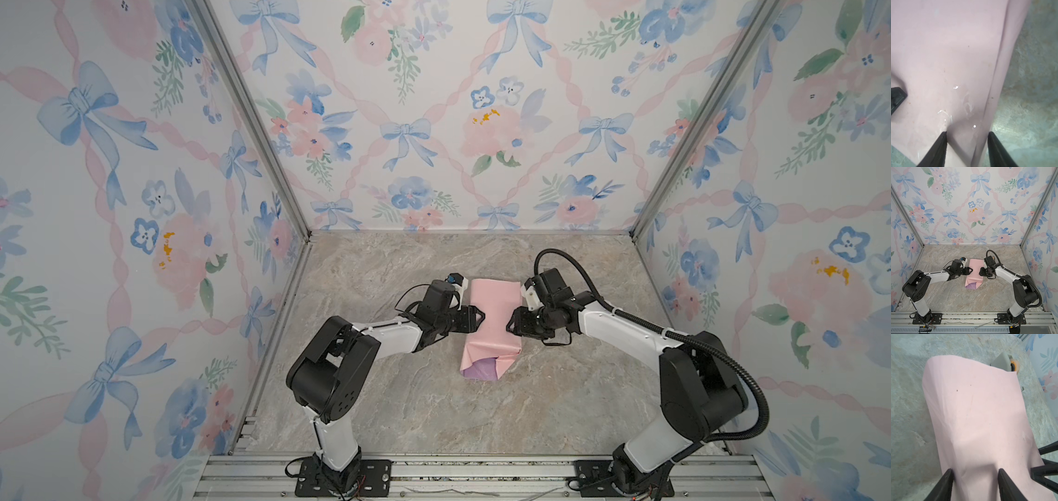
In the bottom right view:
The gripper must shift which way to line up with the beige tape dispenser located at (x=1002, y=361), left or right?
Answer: For the beige tape dispenser located at (x=1002, y=361), it's right.
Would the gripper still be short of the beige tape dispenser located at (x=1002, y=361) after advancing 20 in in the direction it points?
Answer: no
